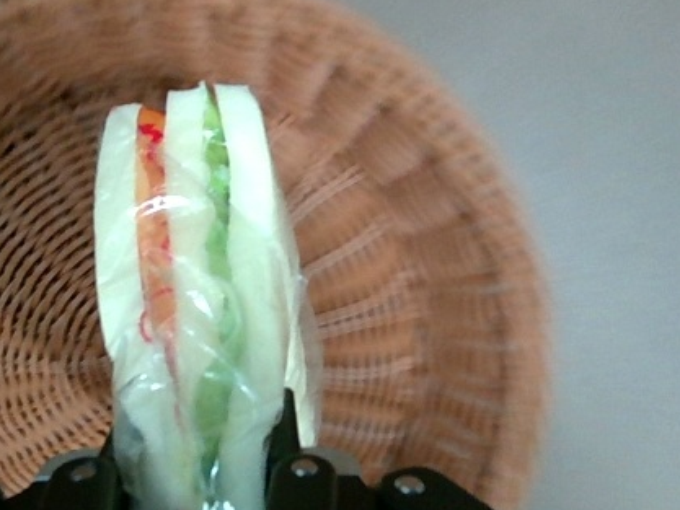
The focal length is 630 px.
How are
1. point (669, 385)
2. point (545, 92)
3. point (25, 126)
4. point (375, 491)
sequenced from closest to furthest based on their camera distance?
point (375, 491), point (25, 126), point (545, 92), point (669, 385)

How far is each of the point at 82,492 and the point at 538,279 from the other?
0.169 meters

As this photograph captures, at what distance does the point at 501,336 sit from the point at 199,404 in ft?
0.463

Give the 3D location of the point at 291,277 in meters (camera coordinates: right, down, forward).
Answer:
(-0.011, 0.005, 0.143)

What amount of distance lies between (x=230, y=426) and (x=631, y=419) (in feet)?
0.775

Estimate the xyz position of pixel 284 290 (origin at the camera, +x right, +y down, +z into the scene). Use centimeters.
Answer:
(-1.2, 0.8, 14.0)

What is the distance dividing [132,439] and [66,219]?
0.145 meters

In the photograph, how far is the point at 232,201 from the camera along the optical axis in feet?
0.456

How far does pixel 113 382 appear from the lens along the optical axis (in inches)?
5.10

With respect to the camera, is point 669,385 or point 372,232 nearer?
point 372,232

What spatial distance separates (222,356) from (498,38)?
7.52 inches

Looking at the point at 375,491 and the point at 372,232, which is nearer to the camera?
the point at 375,491

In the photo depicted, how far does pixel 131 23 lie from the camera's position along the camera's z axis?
20.7cm

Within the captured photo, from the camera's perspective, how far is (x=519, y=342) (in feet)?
0.769

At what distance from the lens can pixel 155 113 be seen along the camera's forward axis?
14.8cm

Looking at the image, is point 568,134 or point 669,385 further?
point 669,385

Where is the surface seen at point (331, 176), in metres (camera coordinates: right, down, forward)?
(-0.004, -0.031, 0.252)

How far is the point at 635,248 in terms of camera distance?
0.286 metres

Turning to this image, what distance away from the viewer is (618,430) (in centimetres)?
30.4

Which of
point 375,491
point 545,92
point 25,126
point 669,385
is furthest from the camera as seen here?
point 669,385

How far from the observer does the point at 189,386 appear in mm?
127

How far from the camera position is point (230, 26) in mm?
208

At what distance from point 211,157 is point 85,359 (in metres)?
0.151
